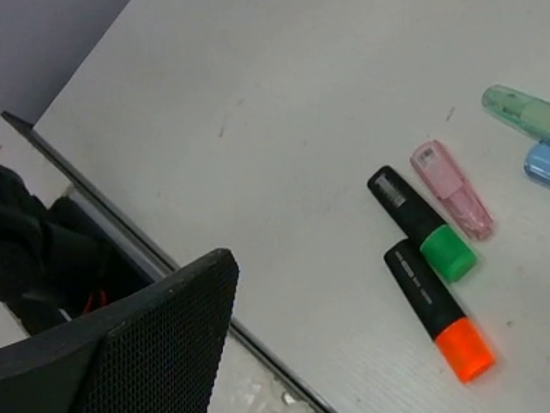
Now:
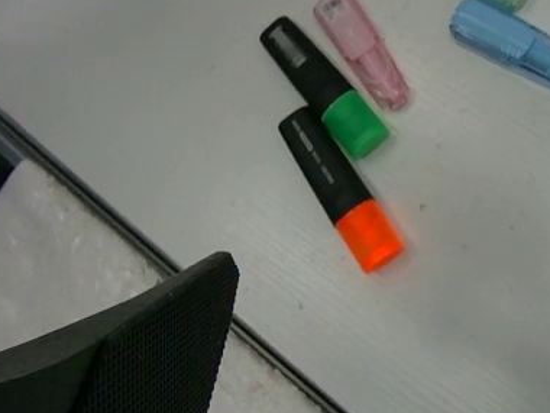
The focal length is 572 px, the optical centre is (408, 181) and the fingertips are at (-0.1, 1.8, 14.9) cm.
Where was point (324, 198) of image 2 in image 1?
[424, 318]
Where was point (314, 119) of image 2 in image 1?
[414, 250]
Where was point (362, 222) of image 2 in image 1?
[457, 338]
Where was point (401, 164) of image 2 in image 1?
[489, 286]
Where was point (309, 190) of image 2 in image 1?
[411, 311]
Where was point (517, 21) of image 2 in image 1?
out of view
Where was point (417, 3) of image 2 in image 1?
[496, 150]
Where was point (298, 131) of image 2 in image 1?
[401, 260]
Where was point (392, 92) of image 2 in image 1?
[479, 224]
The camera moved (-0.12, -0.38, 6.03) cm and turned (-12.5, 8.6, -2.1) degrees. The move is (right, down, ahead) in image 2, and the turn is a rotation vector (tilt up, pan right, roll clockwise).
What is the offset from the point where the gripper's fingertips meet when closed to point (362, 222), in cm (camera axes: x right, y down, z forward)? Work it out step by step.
Match in image 1: (457, 338)
Lens distortion: small, but there's too little parallax to triangulate reliably
Estimated depth ≈ 30.8 cm
Right of the camera = (x - centre x) * depth / focal length = (362 - 408) * 30.8 / 572 = -2.5 cm
Down from the camera = (y - centre y) * depth / focal length = (222 - 181) * 30.8 / 572 = 2.2 cm
From the fingertips = (right, down, depth) - fingertips = (-2.5, 2.2, 30.8) - (-0.1, 1.8, 14.9) = (-2.4, 0.4, 15.9) cm
Would the fingertips close on that exact spot? no
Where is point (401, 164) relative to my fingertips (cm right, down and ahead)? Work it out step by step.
Match in image 1: (489, 286)
Lens distortion: small
With the camera's turn undone = (489, 286) rotated by (12.5, -8.6, 2.1) degrees = (400, 161)
Disparity in y = 161 - 164 = -3 px, too small to triangulate
Estimated depth ≈ 32.6 cm
Right of the camera = (x - centre x) * depth / focal length = (401 - 408) * 32.6 / 572 = -0.4 cm
Down from the camera = (y - centre y) * depth / focal length = (164 - 181) * 32.6 / 572 = -1.0 cm
From the fingertips = (right, down, depth) - fingertips = (-0.4, -1.0, 32.6) - (-0.1, 1.8, 14.9) = (-0.3, -2.8, 17.7) cm
Would the fingertips close on that exact spot? no
